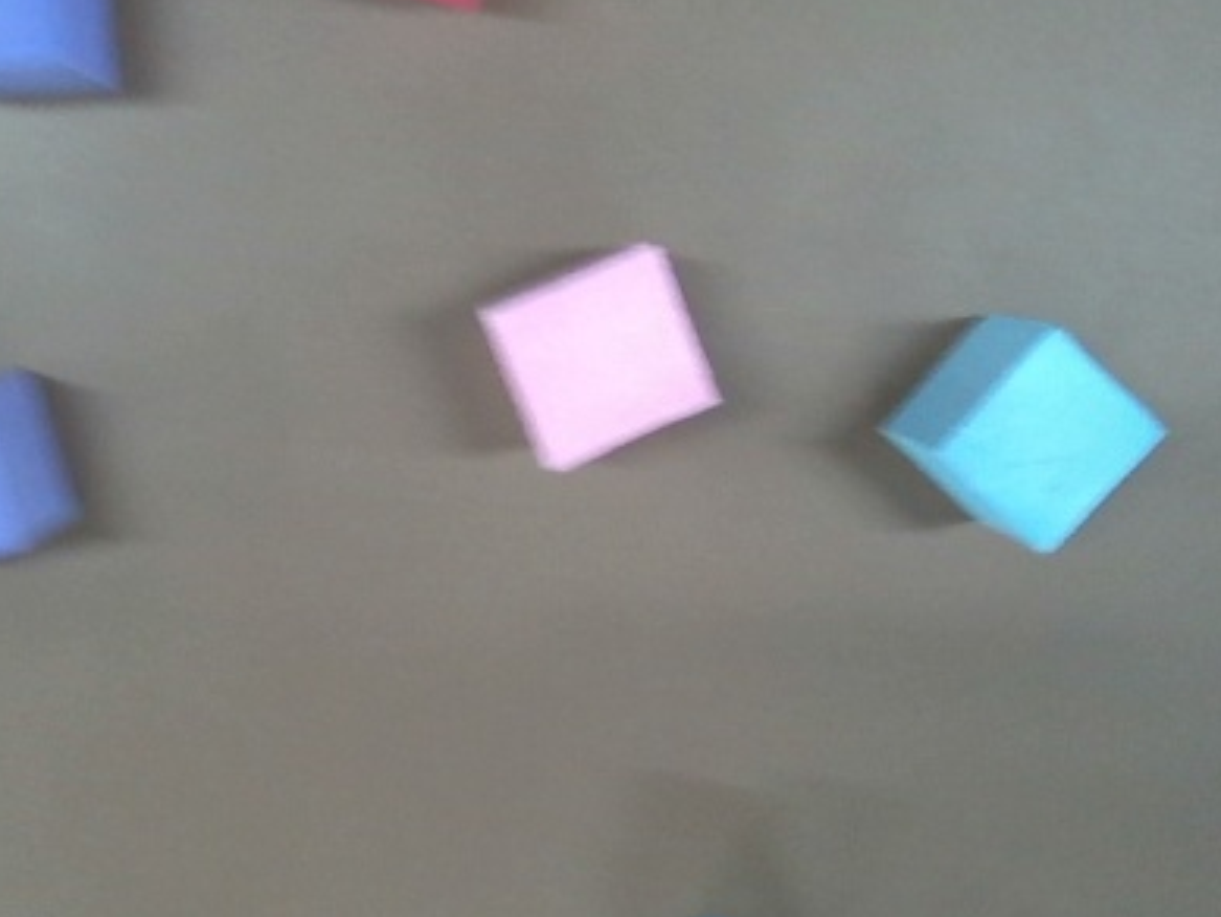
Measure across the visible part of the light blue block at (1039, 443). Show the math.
True span ≈ 8.0 cm
Opposite edges: (947, 356), (1100, 501)
Span in pixels = √((1100 − 947)² + (501 − 356)²) = 211 px
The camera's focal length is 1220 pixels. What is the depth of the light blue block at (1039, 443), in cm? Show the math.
Depth = focal length × true span / span in pixels = 1220 × 8.0 / 211 = 46.3 cm
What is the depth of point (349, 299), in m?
0.476
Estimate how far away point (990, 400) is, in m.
0.430
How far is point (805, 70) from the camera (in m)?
0.463
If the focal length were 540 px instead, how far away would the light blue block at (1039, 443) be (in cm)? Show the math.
Depth = focal length × true span / span in pixels = 540 × 8.0 / 211 = 20.5 cm
